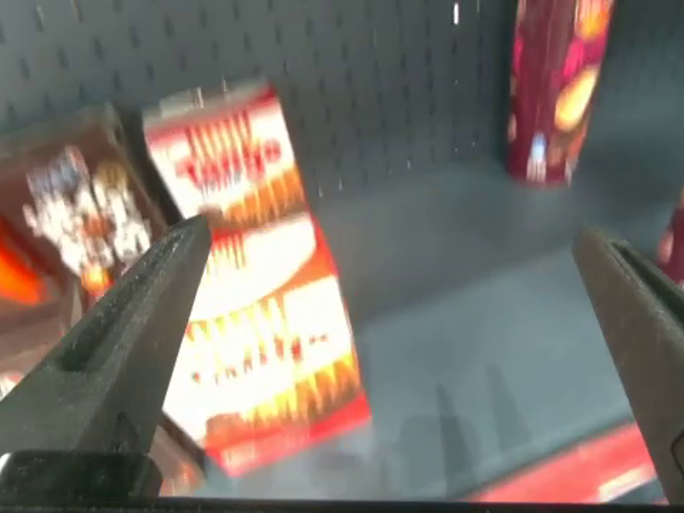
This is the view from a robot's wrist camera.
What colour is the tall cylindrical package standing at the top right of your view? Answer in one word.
Maroon
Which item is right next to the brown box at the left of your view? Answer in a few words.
The red and white box
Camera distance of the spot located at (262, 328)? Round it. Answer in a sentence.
The estimated depth of the spot located at (262, 328) from the camera is 21 centimetres.
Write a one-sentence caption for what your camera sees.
A blurry view between two dark gripper fingers shows colourful packages on a dark shelf with a perforated back panel.
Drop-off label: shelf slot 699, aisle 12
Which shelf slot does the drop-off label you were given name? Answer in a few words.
Shelf slot 699
